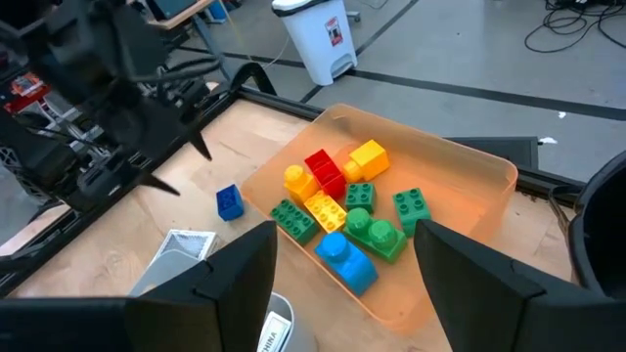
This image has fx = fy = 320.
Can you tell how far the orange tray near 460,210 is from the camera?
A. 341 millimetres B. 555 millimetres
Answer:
A
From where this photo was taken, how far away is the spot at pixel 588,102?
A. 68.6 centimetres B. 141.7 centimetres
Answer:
B
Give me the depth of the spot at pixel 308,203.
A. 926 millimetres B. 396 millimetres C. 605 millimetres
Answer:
B
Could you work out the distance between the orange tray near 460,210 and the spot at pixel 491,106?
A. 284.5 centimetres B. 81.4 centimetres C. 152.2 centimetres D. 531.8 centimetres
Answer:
C
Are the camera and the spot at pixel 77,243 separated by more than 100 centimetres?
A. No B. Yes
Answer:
A
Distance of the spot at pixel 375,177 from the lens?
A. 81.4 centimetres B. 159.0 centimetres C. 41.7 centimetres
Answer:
C
